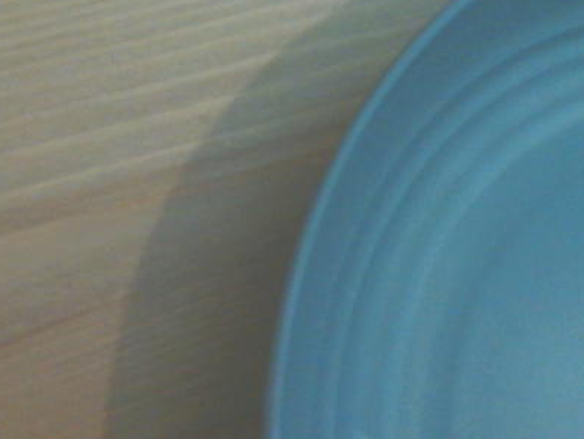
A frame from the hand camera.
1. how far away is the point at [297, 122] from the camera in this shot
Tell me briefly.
About 16.8 cm from the camera.
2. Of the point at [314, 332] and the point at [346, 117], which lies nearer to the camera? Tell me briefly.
The point at [314, 332], by the look of it.
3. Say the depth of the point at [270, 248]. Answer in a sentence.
The depth is 16.2 cm.
